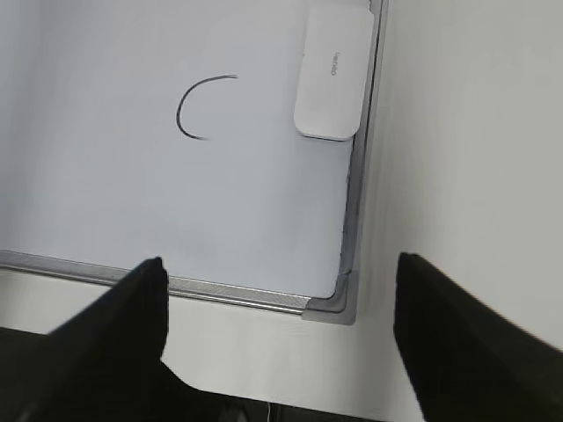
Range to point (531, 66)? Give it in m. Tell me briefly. In this image, the depth of point (531, 66) is roughly 0.420 m.
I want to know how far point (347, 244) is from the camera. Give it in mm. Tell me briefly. Seen from the camera, point (347, 244) lies at a depth of 397 mm.
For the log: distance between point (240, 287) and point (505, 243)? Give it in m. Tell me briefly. From point (240, 287) to point (505, 243) it is 0.245 m.
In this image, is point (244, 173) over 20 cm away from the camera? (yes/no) Yes
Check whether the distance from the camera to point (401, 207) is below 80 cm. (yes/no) Yes
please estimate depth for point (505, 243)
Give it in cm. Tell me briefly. Looking through the camera, point (505, 243) is about 39.6 cm away.
